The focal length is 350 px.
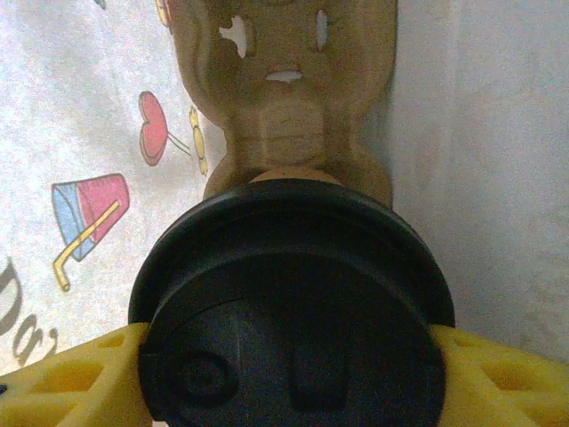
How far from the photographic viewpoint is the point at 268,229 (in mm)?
79

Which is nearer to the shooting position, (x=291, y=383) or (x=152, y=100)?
(x=291, y=383)

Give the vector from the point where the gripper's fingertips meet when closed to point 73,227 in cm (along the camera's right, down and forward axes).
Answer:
(-6.2, -3.2, 0.6)

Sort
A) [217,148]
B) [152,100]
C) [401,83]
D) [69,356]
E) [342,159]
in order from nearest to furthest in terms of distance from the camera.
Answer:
[69,356] < [152,100] < [401,83] < [342,159] < [217,148]

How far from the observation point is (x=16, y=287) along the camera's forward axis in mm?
80

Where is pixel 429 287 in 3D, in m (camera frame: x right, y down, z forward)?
(0.037, 0.018, 0.088)

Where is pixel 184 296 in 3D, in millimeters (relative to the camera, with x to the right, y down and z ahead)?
(-22, 17, 75)

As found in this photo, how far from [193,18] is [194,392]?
16.0 centimetres

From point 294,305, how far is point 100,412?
41mm

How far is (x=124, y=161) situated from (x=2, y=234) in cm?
5.3

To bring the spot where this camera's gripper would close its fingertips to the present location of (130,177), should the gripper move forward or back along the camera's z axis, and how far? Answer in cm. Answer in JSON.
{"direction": "forward", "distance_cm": 3.4}

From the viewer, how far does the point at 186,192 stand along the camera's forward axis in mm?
177

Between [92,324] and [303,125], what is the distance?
0.128m

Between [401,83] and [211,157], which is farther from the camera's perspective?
[211,157]

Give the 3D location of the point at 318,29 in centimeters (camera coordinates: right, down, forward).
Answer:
(1.8, -10.4, 19.2)

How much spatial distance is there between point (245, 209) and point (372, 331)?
0.130 ft

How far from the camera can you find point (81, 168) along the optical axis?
4.04 inches

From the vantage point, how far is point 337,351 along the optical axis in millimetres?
78

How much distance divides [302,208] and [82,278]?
0.070 metres

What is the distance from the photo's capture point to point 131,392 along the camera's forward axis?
7.4cm

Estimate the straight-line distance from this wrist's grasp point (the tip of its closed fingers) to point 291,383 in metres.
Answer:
0.012

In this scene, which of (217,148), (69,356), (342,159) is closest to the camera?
(69,356)

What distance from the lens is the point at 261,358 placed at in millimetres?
80

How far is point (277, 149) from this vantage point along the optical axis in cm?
18.2

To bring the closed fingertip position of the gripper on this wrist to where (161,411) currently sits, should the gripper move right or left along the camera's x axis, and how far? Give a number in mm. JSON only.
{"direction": "left", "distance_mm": 31}

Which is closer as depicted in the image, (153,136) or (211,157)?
(153,136)

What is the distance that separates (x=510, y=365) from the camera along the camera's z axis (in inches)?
2.77
